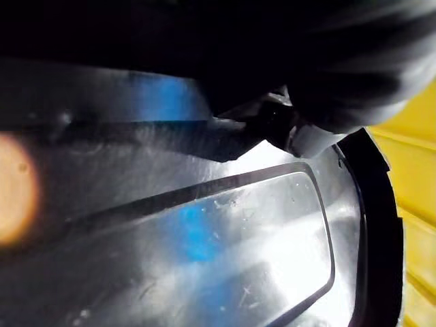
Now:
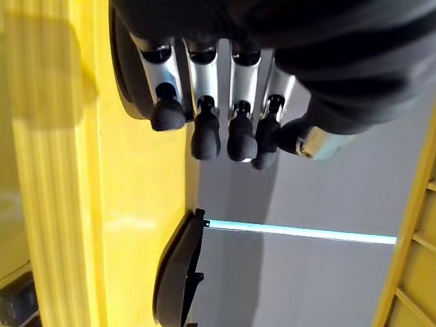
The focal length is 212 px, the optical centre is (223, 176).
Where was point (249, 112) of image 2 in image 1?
moved
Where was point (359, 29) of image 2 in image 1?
on the gripper
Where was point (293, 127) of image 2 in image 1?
on the gripper
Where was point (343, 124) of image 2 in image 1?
on the gripper
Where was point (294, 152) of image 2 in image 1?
on the gripper
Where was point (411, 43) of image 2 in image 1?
on the gripper
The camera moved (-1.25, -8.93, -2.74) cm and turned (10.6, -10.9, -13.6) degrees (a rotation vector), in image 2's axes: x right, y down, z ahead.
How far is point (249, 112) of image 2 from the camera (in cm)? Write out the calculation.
Match in image 1: it moved, so can't triangulate
Estimated depth ≈ 12.2 cm
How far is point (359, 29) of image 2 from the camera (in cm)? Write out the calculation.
Match in image 1: it moves with the camera, so can't triangulate
Estimated depth ≈ 4.1 cm
